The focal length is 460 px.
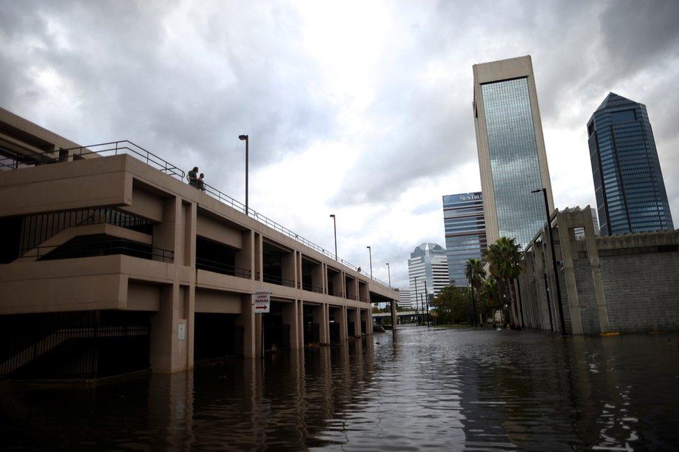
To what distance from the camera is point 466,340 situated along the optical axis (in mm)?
39188

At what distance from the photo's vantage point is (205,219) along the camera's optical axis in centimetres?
2644

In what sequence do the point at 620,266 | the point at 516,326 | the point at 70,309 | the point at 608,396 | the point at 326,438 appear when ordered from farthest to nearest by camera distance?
1. the point at 516,326
2. the point at 620,266
3. the point at 70,309
4. the point at 608,396
5. the point at 326,438

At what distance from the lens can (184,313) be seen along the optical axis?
22.8 meters

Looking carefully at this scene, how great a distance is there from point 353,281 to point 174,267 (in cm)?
4026

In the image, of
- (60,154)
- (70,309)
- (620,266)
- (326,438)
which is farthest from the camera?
(620,266)

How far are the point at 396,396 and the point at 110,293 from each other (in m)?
12.1

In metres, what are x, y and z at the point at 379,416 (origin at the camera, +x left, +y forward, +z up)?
(-0.79, 9.09, -3.76)

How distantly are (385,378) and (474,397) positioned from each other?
5027mm

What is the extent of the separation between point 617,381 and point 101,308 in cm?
1757

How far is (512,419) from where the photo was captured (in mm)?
8289

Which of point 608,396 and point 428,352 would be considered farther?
point 428,352

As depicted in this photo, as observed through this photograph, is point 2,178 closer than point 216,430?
No

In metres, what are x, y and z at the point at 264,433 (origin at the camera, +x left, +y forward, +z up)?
(1.31, 8.00, -3.60)

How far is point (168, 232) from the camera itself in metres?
22.4

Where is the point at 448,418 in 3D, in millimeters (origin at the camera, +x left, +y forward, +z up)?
(-2049, 8688, -3620)

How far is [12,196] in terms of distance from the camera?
811 inches

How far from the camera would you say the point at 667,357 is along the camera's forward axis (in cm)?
1731

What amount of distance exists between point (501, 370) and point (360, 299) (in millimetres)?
49032

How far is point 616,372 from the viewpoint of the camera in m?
14.2

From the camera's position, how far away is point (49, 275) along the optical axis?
18.7 metres

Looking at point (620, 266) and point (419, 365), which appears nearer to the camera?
point (419, 365)

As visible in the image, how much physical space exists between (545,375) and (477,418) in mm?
7125
